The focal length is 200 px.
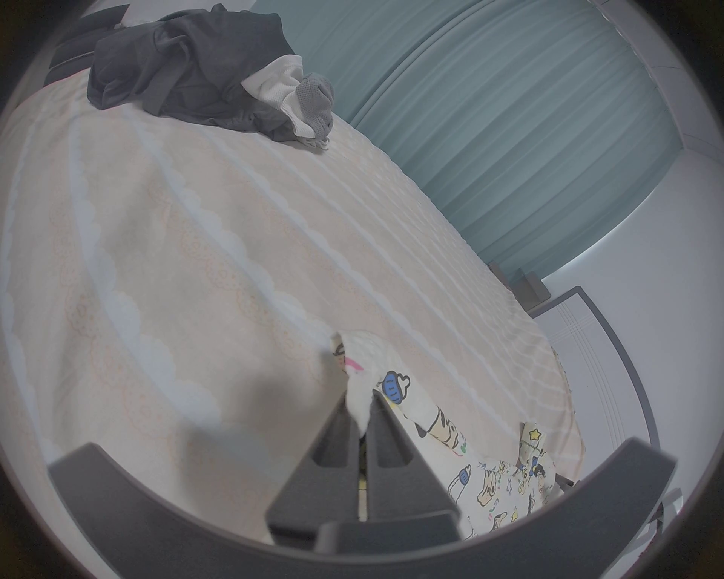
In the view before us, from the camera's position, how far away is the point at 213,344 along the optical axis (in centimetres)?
8.2

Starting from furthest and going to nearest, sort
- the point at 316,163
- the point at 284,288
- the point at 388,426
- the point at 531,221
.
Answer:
1. the point at 531,221
2. the point at 316,163
3. the point at 284,288
4. the point at 388,426

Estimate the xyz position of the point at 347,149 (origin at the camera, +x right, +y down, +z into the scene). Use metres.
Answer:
(-0.036, -0.366, 0.445)

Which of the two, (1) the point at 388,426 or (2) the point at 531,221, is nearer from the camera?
(1) the point at 388,426

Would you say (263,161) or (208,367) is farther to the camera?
(263,161)

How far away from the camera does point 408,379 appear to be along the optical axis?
3.94 inches

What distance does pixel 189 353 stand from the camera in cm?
7.2

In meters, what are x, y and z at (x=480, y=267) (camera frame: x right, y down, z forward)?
(0.555, -0.105, 0.820)

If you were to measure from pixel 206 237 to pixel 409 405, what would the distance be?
0.162 m

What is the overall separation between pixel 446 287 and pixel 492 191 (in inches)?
44.43

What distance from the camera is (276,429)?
0.078 metres

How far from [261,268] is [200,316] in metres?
0.052

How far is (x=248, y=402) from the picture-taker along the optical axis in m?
0.078

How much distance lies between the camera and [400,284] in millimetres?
230

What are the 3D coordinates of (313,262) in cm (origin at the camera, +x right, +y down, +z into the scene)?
(-3.9, -2.2, 15.8)

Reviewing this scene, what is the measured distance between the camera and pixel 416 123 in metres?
0.926

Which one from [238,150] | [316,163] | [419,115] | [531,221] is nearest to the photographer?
[238,150]

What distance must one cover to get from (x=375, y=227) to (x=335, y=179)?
10.7 centimetres

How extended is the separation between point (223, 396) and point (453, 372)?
220mm

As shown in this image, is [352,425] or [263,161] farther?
[263,161]

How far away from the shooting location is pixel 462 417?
170 millimetres

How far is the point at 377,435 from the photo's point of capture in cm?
5.8

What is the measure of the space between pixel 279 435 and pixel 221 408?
0.030m
